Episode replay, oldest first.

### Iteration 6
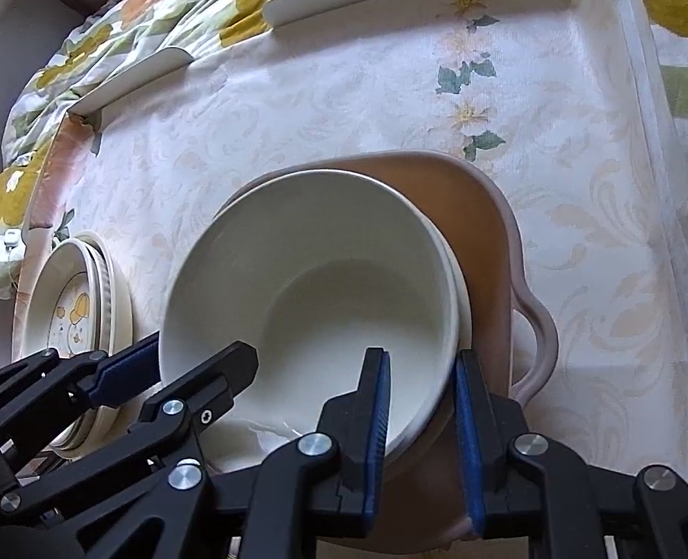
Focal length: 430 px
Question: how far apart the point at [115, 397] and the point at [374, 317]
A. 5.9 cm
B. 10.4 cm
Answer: B

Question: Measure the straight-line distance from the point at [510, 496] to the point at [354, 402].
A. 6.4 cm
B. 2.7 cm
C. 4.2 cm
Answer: C


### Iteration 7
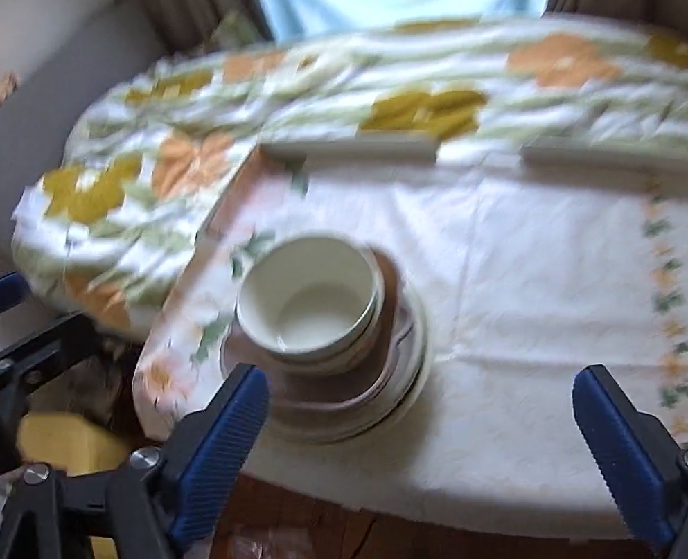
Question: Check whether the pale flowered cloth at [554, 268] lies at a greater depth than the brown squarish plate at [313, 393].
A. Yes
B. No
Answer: A

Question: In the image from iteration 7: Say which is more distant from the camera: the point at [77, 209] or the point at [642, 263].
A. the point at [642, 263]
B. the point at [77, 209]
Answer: B

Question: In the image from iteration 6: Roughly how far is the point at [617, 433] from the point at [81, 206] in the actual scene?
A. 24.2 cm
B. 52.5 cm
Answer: B

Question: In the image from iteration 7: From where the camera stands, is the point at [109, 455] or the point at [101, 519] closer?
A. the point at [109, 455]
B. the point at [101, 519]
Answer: B

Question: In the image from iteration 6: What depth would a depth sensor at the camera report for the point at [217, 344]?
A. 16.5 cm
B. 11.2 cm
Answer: A

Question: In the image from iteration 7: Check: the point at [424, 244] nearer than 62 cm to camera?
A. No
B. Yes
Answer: B

